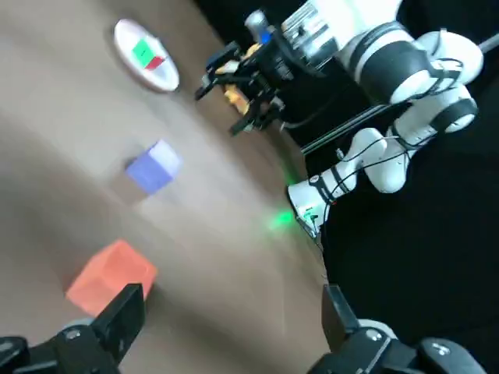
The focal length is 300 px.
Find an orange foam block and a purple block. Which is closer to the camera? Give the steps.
Orange foam block: at (118, 265), depth ~ 34.5 cm
Purple block: at (157, 167), depth ~ 48.7 cm
Depths: 34.5 < 48.7
Closer to the camera: orange foam block
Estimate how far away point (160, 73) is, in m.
0.750
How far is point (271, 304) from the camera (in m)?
0.693
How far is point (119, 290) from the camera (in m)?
0.332
